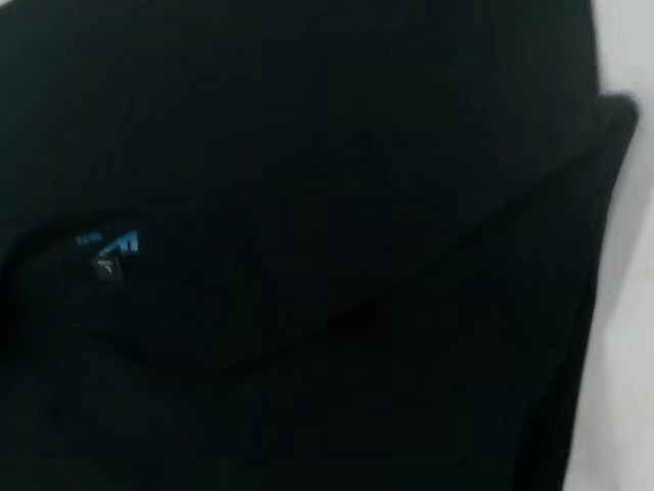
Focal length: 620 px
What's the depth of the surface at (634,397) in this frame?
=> 8.5 in
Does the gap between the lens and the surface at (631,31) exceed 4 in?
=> Yes
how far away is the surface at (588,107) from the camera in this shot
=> 10.3 in
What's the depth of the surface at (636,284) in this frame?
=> 9.0 in
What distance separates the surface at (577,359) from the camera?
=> 9.0 in
